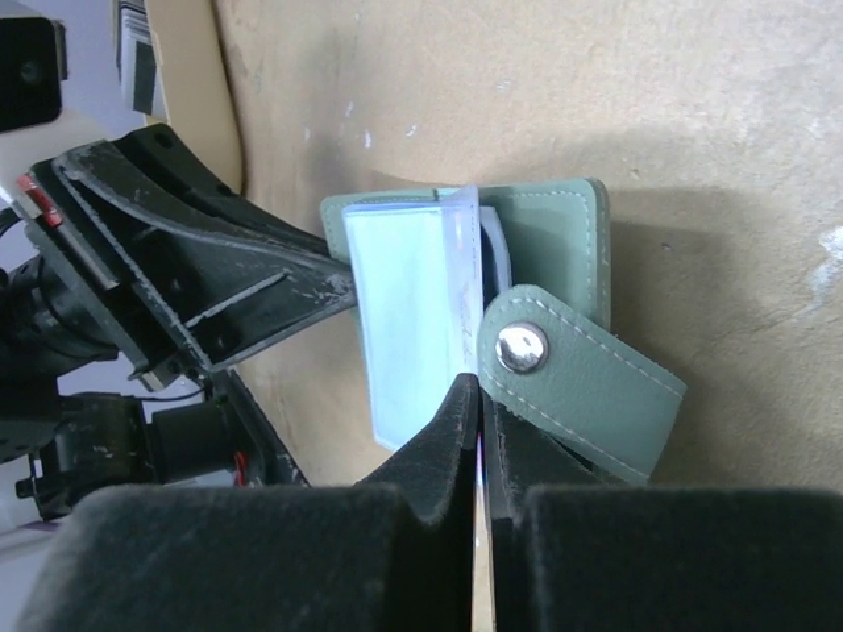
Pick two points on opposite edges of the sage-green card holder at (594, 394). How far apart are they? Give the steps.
Physical size ~ 5.3 cm
Edge pixels: (581, 179), (581, 454)
Size in the image = 454 - 179 = 275 px
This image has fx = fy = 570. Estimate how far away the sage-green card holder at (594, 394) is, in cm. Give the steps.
Distance from the camera = focal length * physical size / size in the image = 570 * 5.3 / 275 = 11.0 cm
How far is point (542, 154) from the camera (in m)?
0.154
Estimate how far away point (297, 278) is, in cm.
22.5
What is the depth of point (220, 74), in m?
0.380
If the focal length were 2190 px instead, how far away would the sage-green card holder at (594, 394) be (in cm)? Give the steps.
Distance from the camera = focal length * physical size / size in the image = 2190 * 5.3 / 275 = 42.2 cm
